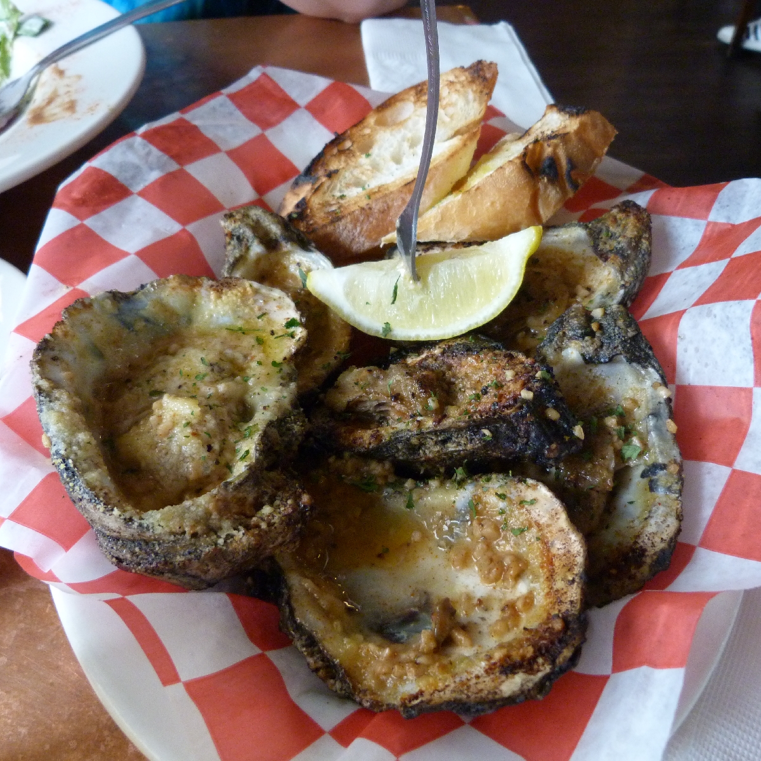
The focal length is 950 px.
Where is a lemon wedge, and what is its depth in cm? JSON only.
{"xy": [436, 292], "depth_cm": 30.1}
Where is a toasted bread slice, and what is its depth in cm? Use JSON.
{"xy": [521, 179], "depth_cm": 33.8}
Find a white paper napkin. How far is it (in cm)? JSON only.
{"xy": [454, 51], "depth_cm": 47.6}
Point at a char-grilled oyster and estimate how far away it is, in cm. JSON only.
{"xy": [177, 424], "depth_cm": 25.9}
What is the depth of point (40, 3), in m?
0.46
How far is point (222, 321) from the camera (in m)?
0.29
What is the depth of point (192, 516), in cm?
24.2
